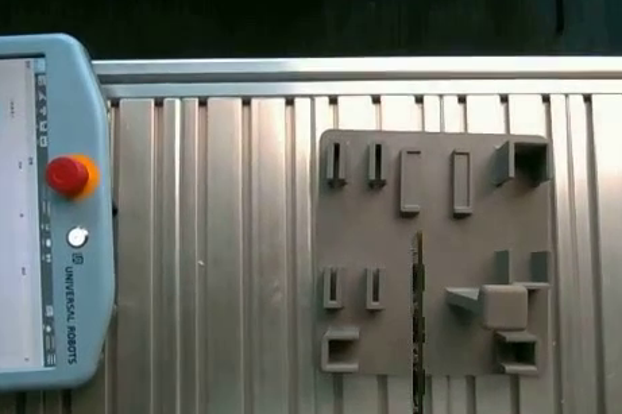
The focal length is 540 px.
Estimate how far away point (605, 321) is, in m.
0.483
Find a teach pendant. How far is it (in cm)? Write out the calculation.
Location: (22, 205)
Edges: (35, 35), (35, 389)
Size in pixels = 389 - 35 = 354 px
Physical size ≈ 29.1 cm
Depth = focal length × physical size / size in pixels = 540 × 29.1 / 354 = 44.4 cm
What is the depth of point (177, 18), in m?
1.321
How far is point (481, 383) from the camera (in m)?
0.477
